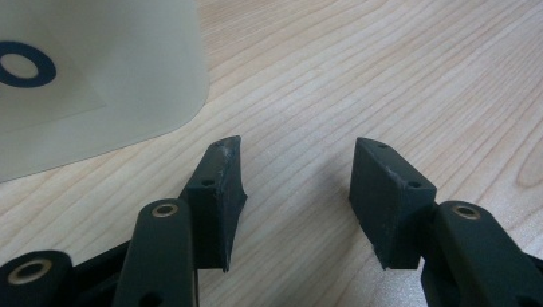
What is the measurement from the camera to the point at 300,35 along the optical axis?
6.06 inches

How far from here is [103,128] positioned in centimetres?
10.6

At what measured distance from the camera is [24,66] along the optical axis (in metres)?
0.08

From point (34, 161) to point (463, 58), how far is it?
197mm

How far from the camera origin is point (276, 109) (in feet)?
0.43

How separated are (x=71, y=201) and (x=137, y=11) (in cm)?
7.5

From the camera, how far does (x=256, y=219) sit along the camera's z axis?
106 millimetres

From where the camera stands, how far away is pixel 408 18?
16.2 centimetres

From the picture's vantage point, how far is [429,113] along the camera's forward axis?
0.13 metres

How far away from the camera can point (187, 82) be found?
11.0 centimetres

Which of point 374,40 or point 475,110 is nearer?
point 475,110

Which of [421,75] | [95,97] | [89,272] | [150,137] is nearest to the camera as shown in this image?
[89,272]

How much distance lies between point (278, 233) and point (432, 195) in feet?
0.18

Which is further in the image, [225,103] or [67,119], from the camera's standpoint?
[225,103]

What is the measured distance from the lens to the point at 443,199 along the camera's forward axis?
0.11 m

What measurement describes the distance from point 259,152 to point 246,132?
0.01 metres

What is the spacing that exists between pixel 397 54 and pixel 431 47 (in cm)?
2.0

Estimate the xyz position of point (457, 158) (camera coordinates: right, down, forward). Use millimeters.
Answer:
(76, 2, 118)

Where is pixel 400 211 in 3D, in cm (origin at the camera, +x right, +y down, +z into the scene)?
(3.1, 1.4, 6.9)

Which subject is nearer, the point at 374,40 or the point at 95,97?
the point at 95,97

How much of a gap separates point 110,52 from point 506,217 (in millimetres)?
144

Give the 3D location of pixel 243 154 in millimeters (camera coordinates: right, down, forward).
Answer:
(-11, 1, 119)

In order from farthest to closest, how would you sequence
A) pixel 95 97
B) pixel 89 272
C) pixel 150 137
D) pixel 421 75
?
1. pixel 421 75
2. pixel 150 137
3. pixel 95 97
4. pixel 89 272
